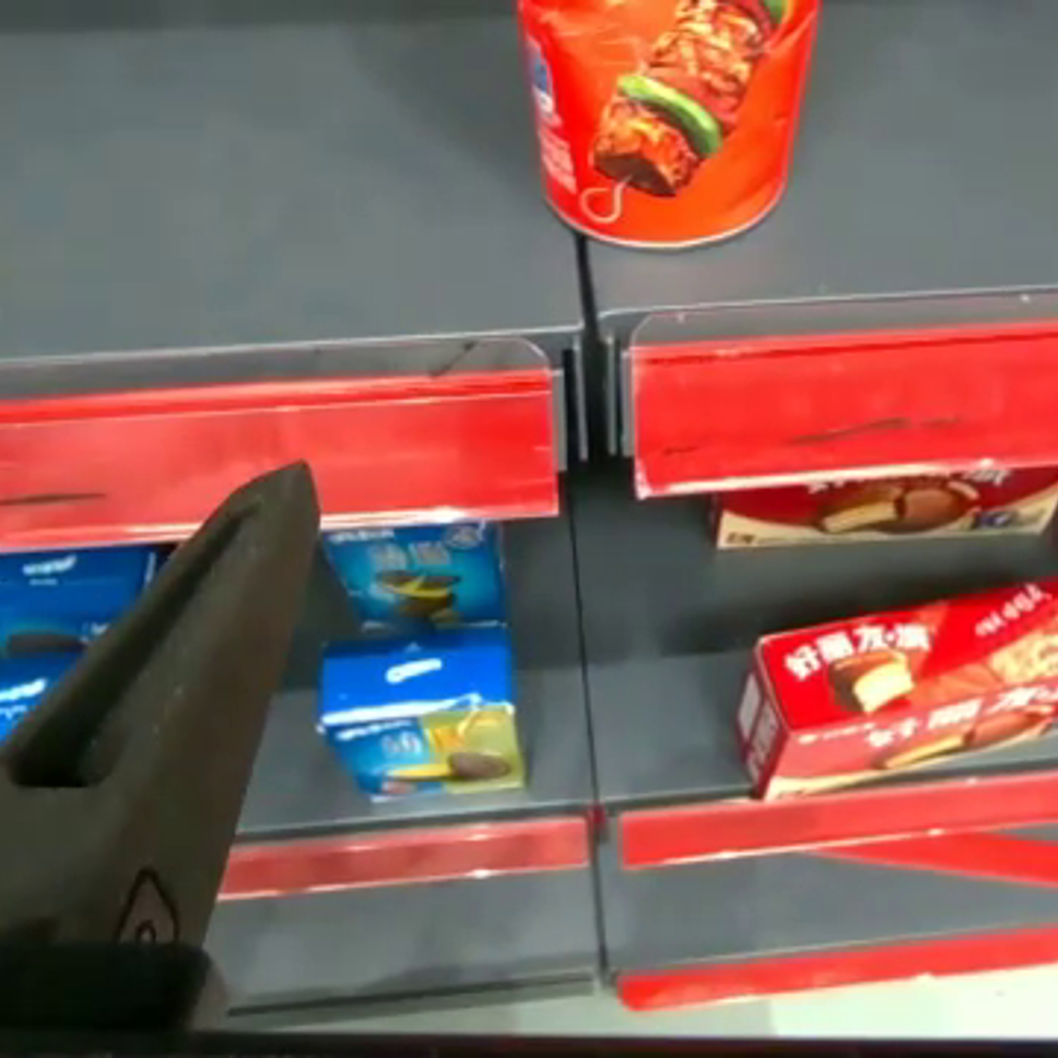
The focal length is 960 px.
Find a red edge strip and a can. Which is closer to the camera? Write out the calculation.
Red edge strip: pixel (404, 856), depth: about 56.9 cm
Can: pixel (665, 74), depth: about 20.5 cm
Comparison: 20.5 < 56.9
Closer: can
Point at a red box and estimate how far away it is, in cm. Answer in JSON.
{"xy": [894, 692], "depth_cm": 49.6}
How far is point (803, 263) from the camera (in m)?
0.237
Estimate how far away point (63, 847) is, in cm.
7.0
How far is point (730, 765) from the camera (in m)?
0.578
